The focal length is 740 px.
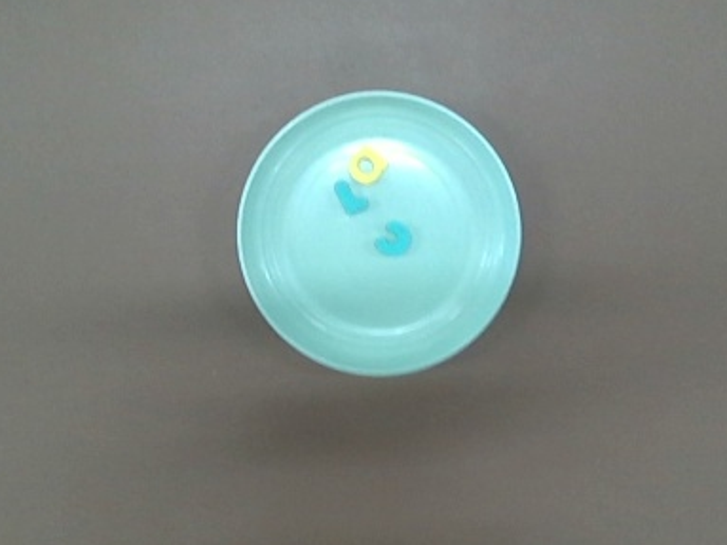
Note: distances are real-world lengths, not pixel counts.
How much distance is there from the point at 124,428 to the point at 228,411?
3.21 inches

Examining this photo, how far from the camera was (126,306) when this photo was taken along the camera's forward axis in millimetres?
546

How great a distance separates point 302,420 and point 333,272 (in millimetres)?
118

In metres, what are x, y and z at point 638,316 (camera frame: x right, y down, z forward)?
(0.206, 0.033, 0.545)

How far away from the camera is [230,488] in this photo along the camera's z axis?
56.7cm

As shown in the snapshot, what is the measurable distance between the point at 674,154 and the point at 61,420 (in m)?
0.50

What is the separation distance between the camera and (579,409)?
0.56 m

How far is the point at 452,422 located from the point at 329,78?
26.9 centimetres

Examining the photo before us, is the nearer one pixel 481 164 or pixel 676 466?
pixel 481 164

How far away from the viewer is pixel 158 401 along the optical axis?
0.56 m

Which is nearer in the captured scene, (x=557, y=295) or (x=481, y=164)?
(x=481, y=164)

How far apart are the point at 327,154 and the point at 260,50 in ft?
0.28

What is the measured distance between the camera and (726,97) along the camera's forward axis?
1.711 ft

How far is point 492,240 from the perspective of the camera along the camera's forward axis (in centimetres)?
52.2

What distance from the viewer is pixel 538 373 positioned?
0.55 meters

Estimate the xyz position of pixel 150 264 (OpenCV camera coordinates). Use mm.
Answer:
(-155, -5, 541)

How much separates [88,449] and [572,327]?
380 mm

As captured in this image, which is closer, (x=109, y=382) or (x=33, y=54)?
(x=33, y=54)

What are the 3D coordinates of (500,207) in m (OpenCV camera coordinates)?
(0.095, -0.045, 0.514)

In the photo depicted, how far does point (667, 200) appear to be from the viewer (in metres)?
0.53

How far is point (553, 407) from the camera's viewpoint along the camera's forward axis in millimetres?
556
